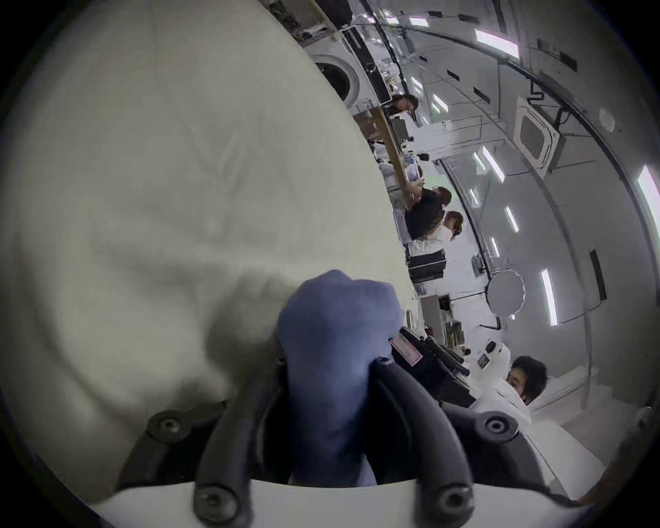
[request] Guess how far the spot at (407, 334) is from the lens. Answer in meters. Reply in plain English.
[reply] The z-distance from the camera to the spot at (407, 334) is 0.19 m.
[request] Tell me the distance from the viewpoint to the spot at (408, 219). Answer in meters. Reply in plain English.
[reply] In this image, the depth of the spot at (408, 219) is roughly 1.60 m.
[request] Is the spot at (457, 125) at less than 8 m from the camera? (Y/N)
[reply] Y
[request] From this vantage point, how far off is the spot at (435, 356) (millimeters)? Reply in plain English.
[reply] From the lens, the spot at (435, 356) is about 167 mm away.
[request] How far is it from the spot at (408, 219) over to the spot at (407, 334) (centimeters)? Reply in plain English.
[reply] The segment joining the spot at (408, 219) and the spot at (407, 334) has a length of 160 cm.
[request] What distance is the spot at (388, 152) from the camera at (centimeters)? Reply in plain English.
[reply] The estimated depth of the spot at (388, 152) from the camera is 137 cm.
